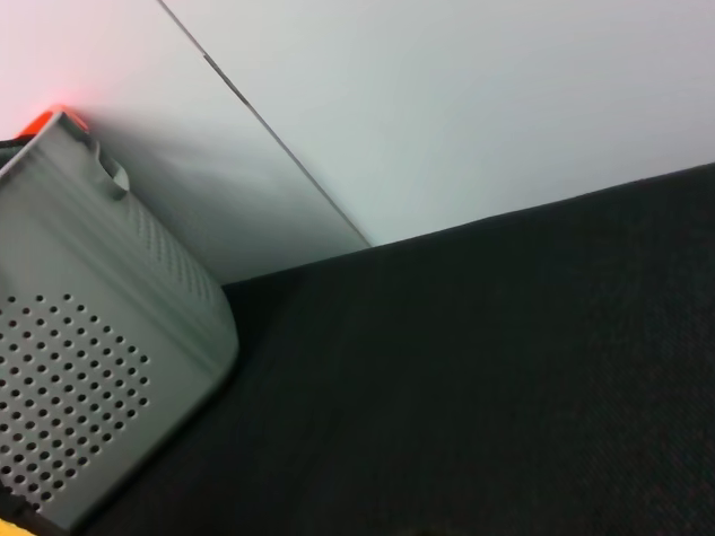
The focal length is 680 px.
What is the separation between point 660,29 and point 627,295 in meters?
0.15

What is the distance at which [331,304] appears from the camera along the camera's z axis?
0.48 metres

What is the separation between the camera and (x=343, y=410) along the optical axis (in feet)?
1.27

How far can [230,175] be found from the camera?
552 mm

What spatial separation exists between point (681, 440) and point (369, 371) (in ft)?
0.60

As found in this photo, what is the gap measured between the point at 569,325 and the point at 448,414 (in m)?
0.07

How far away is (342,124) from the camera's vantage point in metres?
0.48

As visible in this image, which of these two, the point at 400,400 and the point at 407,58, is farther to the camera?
the point at 407,58

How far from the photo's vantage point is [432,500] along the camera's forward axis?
30.6 cm

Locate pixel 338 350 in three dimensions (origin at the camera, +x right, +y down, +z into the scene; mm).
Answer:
(-12, 53, 435)

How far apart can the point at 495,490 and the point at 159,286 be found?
24.3 cm

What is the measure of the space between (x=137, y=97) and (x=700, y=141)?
391 millimetres

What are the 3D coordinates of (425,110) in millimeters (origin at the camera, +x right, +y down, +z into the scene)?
(45, -105, 452)

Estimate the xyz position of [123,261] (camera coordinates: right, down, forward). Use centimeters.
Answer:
(-13.9, -0.4, 41.2)

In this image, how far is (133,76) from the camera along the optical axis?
509 millimetres

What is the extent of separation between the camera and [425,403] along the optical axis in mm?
355

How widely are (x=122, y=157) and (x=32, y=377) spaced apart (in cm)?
23.3

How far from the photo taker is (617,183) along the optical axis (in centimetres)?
44.3

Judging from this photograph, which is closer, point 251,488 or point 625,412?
point 625,412

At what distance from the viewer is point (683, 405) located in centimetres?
26.8

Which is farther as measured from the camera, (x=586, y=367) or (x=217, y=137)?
(x=217, y=137)

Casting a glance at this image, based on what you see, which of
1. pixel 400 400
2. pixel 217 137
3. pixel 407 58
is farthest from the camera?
pixel 217 137

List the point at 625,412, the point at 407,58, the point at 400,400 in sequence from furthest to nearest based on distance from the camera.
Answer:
the point at 407,58 → the point at 400,400 → the point at 625,412
